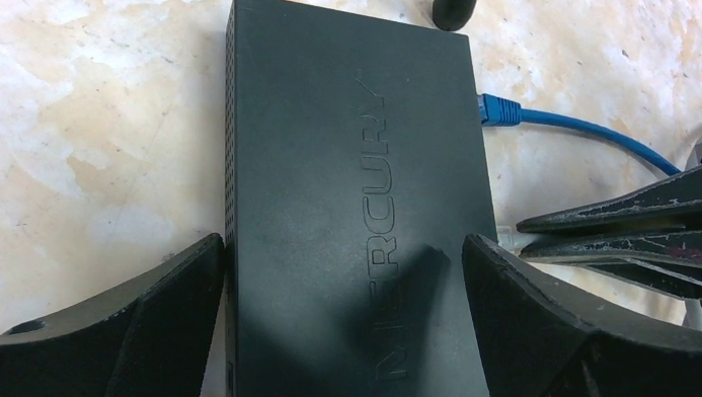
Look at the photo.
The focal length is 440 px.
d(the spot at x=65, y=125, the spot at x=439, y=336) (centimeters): 14.5
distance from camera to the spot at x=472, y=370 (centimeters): 15.0
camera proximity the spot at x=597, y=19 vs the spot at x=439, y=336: spot at x=439, y=336
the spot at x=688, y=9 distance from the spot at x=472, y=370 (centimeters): 32.4
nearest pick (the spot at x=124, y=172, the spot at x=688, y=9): spot at x=124, y=172
